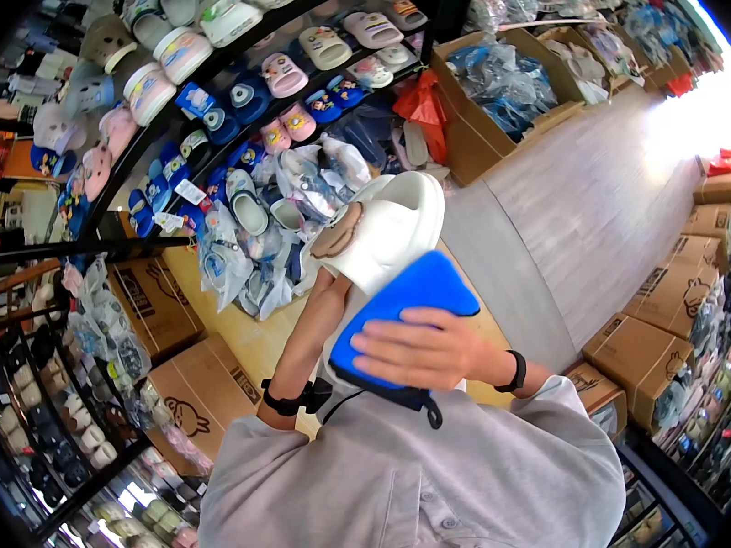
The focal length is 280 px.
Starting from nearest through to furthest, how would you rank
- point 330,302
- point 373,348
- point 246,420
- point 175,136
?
1. point 373,348
2. point 330,302
3. point 246,420
4. point 175,136

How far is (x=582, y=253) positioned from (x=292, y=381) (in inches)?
78.38

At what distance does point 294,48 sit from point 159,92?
0.670 metres

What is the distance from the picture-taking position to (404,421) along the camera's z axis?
326mm

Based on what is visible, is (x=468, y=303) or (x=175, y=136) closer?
(x=468, y=303)

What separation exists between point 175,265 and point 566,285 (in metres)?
2.708

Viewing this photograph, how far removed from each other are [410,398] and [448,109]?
1.044 meters

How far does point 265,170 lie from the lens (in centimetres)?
76.6

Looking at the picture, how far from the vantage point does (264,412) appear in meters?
0.381

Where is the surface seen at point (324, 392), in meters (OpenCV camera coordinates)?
(-0.064, 0.181, 0.400)

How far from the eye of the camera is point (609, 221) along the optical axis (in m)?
1.486

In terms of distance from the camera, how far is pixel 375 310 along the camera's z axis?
249 millimetres

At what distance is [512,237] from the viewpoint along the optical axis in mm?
1538

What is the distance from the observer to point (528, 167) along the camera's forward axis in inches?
55.89

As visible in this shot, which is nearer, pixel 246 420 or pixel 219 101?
pixel 246 420

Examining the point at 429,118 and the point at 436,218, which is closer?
the point at 436,218

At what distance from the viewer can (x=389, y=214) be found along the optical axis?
0.264 m

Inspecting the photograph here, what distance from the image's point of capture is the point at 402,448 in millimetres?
267

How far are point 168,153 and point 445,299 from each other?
2.791 ft

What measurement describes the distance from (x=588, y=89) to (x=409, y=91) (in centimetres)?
92.5

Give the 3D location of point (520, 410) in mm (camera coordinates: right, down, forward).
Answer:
(250, 220, 363)

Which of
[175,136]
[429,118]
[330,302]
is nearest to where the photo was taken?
[330,302]

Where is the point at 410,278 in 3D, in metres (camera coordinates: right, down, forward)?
(0.040, 0.004, 0.246)
